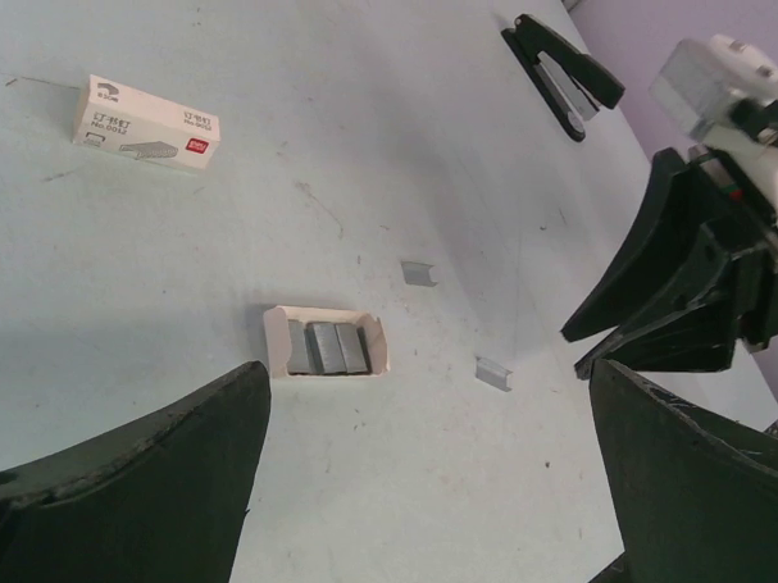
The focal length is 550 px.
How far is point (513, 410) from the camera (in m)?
0.353
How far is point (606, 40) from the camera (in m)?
0.844
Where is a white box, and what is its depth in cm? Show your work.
Pixel: (135, 124)
Edge pixels: (139, 160), (156, 96)
Apparent size = √((156 − 139)² + (160 − 96)²) = 66 px
True size ≈ 3.0 cm
Depth = focal length × true size ÷ apparent size = 550 × 3.0 ÷ 66 = 25.0 cm
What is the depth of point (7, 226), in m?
0.207
